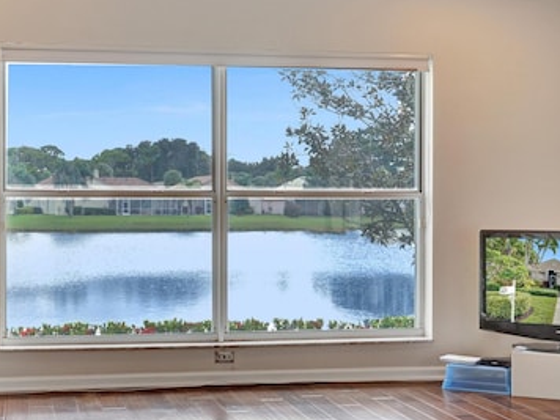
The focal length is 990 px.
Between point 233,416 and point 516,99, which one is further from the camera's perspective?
point 516,99

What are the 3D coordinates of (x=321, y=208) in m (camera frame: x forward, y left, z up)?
(6.26, -0.26, 0.01)

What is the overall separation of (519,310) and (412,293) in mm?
690

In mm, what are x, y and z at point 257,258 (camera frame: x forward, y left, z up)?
(6160, 143, -303)

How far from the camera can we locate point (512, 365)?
231 inches

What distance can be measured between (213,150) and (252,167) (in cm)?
27

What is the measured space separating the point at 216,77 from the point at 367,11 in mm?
1034

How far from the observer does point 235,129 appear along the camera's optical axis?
6.13 meters

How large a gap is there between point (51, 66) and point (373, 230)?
2251 millimetres

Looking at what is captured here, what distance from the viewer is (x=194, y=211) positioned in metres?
6.07

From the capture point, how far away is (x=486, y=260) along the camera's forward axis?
6.15m

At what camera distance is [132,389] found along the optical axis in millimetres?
5840

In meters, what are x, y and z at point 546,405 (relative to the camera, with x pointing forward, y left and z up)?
(5.63, -1.47, -1.08)

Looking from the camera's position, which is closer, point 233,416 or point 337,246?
point 233,416

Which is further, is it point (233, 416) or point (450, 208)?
point (450, 208)

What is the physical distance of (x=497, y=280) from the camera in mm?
6121

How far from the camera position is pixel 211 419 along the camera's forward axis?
5106 mm

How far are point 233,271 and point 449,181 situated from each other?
4.85 feet

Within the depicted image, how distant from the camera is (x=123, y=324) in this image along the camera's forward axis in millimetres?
5983

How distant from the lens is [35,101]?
5.83m

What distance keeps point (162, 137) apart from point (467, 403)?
2.36 meters
